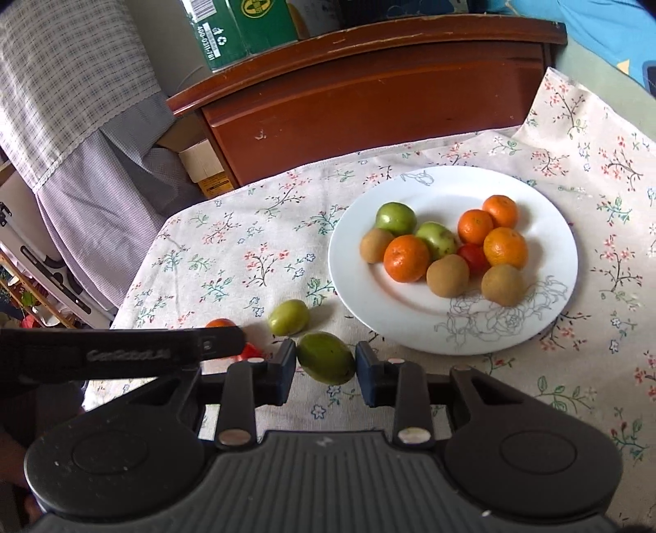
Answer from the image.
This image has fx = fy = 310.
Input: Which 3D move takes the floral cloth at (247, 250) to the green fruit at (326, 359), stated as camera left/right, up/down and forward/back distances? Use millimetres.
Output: right 82 millimeters; down 64 millimeters; back 182 millimeters
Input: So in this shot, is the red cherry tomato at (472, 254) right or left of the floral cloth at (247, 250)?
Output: right
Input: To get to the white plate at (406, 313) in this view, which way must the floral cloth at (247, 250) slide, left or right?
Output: right
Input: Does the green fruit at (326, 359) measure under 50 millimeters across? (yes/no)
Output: yes
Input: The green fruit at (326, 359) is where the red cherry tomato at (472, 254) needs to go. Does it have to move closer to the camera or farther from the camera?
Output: closer
